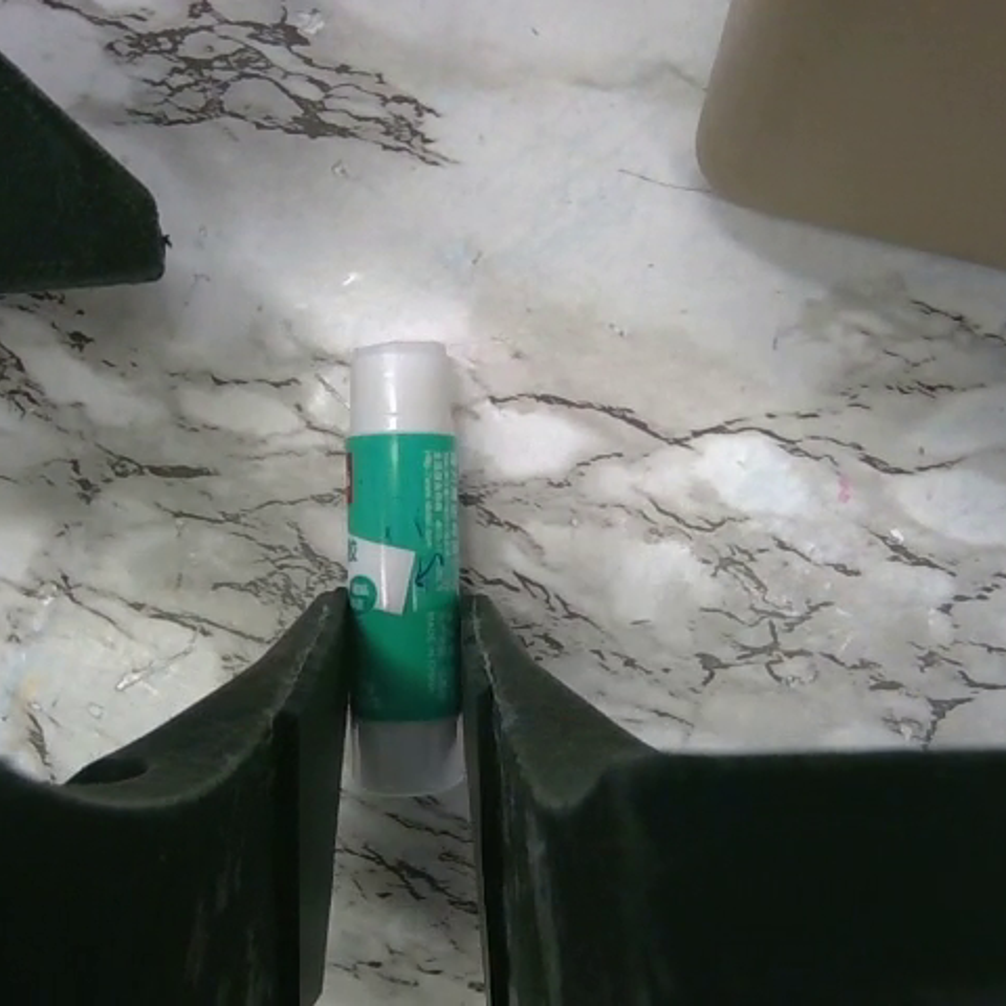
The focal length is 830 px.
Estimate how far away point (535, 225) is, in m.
0.154
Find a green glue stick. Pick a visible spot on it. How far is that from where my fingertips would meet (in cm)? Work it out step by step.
Where the fingertips would meet: at (408, 617), depth ≈ 14.9 cm
Green glue stick: at (399, 449), depth ≈ 13.7 cm
Forward = object depth - fingertip depth = 13.7 - 14.9 = -1.2 cm
Right of the fingertips ≈ -0.1 cm
Down from the fingertips ≈ -2.9 cm
Total distance = sqrt(forward^2 + right^2 + down^2) = sqrt((-1.2)^2 + (-0.1)^2 + (-2.9)^2) = 3.1 cm
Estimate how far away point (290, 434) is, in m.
0.156
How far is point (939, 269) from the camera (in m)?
0.148
